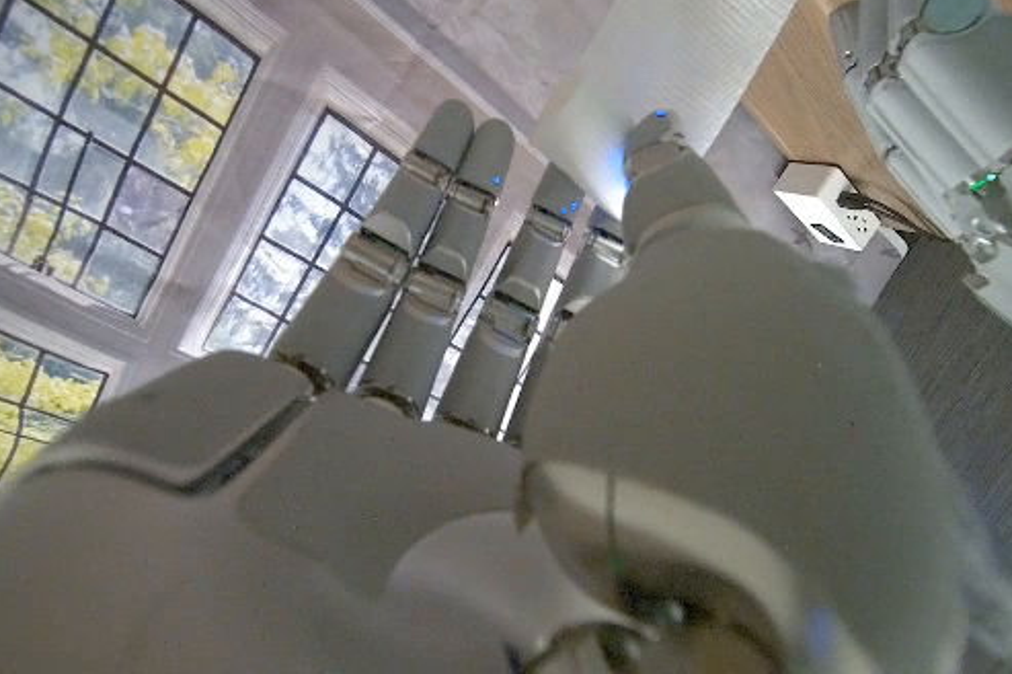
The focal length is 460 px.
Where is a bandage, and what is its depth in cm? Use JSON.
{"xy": [692, 27], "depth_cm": 11.4}
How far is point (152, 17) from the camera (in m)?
0.385
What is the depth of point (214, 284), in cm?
46.9
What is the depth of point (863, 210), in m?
0.617
